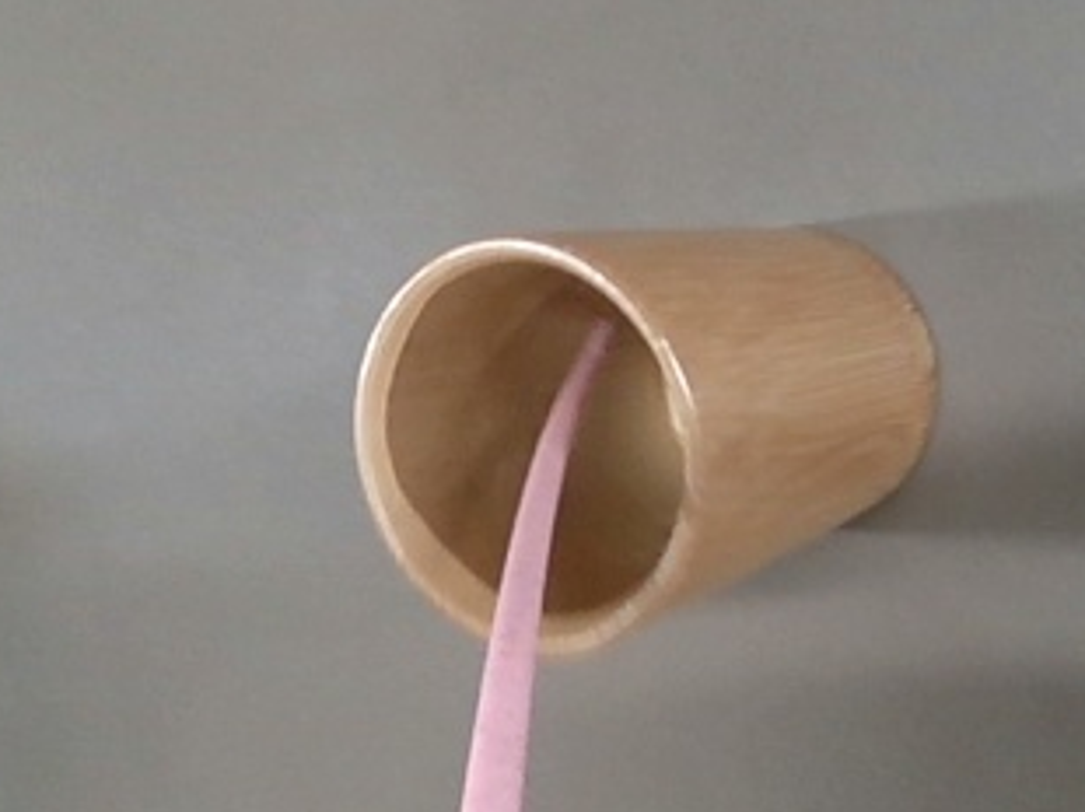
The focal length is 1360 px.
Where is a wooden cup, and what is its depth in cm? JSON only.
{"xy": [761, 404], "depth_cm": 26.7}
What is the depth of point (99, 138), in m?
0.483
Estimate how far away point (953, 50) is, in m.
0.318
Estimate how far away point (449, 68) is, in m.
0.397
